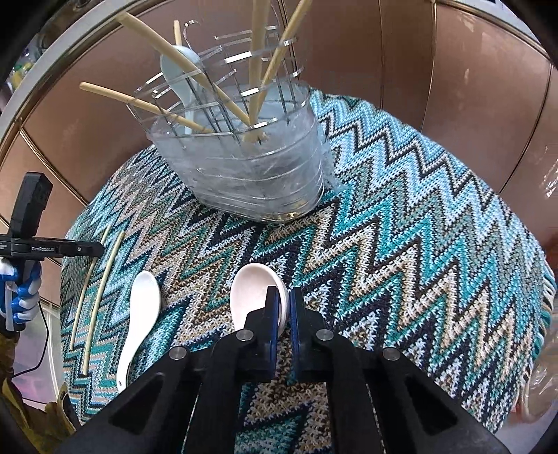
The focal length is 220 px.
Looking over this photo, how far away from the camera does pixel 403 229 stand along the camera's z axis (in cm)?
15.7

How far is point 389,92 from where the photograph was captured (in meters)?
0.508

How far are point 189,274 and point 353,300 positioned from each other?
135mm

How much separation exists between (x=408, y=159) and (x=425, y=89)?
28.73 inches

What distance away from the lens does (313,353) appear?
69 mm

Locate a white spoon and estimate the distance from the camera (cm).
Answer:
[141, 307], 15.3 cm

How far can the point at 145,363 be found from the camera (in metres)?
0.135

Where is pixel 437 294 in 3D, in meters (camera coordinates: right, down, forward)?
(0.111, 0.041, 0.124)

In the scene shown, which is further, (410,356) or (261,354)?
(410,356)

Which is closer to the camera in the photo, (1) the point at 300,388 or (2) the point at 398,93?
(1) the point at 300,388

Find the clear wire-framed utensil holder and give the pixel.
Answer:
(244, 168)

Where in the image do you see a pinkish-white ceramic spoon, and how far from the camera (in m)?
(249, 297), 0.145 m

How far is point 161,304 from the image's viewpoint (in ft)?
0.535

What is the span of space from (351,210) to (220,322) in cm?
13.8

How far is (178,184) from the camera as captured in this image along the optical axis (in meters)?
0.244

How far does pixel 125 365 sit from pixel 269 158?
0.699 feet

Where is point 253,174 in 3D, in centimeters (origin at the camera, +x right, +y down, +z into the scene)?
(-1.9, -4.0, 13.2)

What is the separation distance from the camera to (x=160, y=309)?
16.1 cm

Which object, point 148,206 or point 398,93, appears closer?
point 148,206

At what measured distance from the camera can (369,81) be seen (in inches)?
17.95
